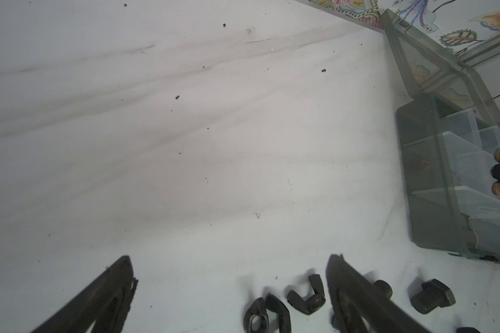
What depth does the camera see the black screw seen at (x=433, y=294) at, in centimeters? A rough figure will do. 22 centimeters
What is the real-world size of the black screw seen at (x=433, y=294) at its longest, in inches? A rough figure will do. 2 inches
